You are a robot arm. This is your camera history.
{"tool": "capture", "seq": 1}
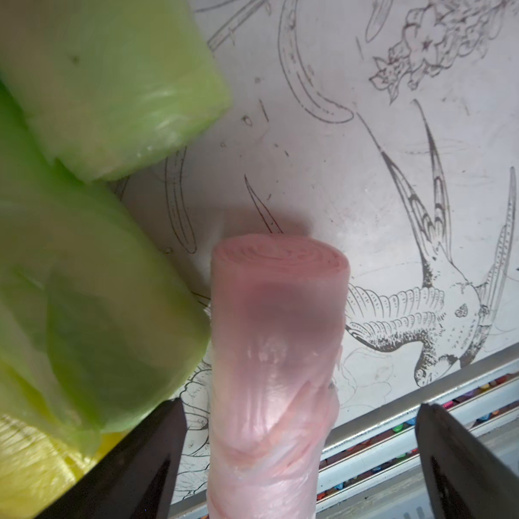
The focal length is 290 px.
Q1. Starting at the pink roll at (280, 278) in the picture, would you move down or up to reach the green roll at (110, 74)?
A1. up

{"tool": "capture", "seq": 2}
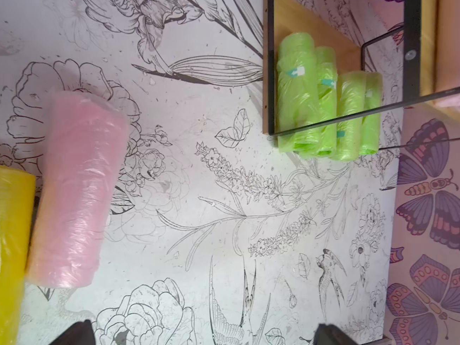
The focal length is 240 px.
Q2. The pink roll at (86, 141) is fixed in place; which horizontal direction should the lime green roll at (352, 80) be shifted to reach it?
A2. left

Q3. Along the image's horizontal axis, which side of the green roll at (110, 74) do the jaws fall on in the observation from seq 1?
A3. right

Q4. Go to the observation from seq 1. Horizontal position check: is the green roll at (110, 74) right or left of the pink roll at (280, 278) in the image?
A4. left

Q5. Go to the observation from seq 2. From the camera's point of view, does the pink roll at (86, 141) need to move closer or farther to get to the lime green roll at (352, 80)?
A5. farther

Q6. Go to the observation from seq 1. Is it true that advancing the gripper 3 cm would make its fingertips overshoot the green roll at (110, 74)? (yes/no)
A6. yes

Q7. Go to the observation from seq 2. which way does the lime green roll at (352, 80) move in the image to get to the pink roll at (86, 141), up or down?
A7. down

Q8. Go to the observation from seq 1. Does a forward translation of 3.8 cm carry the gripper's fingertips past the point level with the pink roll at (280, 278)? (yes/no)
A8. yes

